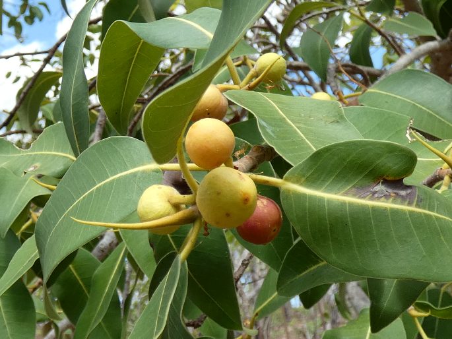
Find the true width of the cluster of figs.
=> It measures about 3.7 centimeters.
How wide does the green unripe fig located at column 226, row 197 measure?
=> roughly 1.6 centimeters
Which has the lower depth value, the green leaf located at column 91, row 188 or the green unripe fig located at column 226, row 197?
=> The green unripe fig is the nearer one.
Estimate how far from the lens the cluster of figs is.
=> Depth: 19.4 centimeters.
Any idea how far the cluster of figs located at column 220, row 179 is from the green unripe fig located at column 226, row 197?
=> approx 0.5 centimeters
